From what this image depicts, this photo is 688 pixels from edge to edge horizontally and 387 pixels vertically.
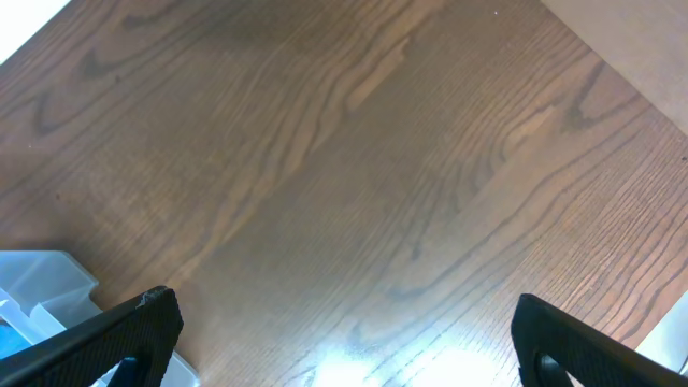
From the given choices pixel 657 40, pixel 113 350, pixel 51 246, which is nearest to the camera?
pixel 113 350

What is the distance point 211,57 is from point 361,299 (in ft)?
1.149

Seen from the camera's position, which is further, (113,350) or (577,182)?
(577,182)

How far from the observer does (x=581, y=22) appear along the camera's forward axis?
0.445m

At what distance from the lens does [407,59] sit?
1.434ft

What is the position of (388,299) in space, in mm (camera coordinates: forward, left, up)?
(418, -57, -129)

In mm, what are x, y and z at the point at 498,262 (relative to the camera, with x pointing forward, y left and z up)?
(424, -192, -86)

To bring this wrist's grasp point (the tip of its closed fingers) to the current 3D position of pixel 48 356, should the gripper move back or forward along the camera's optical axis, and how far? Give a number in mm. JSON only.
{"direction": "back", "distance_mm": 37}

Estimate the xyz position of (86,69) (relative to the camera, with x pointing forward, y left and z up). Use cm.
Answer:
(42.8, 31.5, 15.2)

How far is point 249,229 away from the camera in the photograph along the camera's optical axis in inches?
16.54

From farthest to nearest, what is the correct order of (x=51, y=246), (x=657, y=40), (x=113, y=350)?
(x=657, y=40) > (x=51, y=246) > (x=113, y=350)

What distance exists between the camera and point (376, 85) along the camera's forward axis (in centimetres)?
43.4

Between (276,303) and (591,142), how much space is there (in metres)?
0.439

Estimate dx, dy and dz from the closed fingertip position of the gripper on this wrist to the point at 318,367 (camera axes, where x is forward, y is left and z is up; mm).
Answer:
(317, 26, -173)

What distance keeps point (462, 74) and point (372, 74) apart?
0.114 meters

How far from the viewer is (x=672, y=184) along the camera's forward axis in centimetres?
43.5

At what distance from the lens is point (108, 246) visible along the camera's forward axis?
41.5 cm

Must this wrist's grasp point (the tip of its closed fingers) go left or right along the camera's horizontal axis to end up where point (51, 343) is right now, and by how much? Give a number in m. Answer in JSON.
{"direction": "left", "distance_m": 0.052}

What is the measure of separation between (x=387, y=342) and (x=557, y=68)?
0.404 metres

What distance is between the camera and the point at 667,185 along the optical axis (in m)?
0.435

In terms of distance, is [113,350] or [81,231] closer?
[113,350]

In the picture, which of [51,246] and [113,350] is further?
[51,246]

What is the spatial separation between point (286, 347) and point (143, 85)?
14.34 inches

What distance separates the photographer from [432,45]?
43.9 cm

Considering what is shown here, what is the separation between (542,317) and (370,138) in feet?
1.184

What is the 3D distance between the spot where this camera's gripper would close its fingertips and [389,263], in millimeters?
335

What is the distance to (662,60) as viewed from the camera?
44.5cm
